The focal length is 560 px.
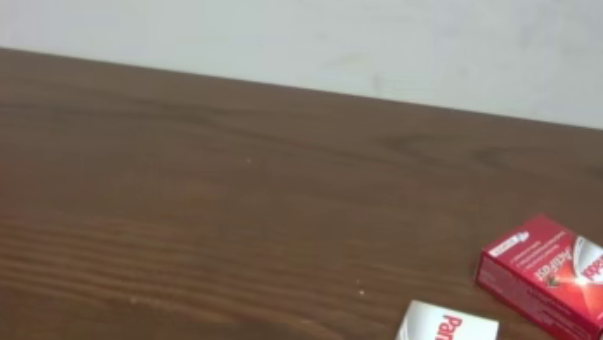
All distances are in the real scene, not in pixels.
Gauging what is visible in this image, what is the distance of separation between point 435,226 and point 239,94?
282 mm

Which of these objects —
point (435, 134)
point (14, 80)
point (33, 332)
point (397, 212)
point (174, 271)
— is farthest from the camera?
point (14, 80)

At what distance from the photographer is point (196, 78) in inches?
25.36

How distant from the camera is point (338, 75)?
610mm

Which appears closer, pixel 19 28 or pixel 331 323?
pixel 331 323

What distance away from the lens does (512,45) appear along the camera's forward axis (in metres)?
0.546

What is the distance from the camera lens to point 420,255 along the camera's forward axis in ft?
1.257

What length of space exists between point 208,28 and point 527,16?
1.077 feet

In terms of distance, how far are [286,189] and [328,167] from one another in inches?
1.95

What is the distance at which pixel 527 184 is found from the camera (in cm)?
46.5

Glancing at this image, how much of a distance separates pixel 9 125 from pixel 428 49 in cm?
39.1

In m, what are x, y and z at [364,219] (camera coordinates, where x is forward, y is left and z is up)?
(0.420, -0.048, -0.037)

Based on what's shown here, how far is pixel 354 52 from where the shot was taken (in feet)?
1.947

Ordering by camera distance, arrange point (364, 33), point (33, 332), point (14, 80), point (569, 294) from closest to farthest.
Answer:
1. point (569, 294)
2. point (33, 332)
3. point (364, 33)
4. point (14, 80)

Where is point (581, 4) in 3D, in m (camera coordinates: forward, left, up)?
(0.509, -0.269, 0.161)

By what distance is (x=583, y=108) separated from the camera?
1.835ft

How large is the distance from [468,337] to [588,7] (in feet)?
1.259

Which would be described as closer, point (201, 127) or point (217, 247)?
point (217, 247)

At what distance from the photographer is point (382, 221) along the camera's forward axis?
1.371ft

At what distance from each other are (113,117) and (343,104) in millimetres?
220

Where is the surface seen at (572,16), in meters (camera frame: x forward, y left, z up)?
(0.518, -0.264, 0.151)

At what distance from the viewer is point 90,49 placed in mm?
670

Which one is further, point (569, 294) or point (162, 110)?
point (162, 110)
